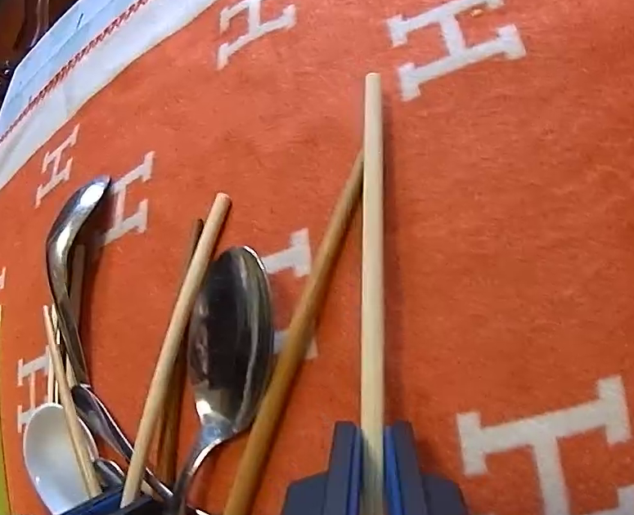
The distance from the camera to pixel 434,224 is 0.147 meters.
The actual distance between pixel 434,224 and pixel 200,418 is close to 0.102 meters.
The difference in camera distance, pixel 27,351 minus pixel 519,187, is 0.130 meters.
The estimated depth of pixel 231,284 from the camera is 0.157 meters.
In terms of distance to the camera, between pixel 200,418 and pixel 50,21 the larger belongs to pixel 50,21.
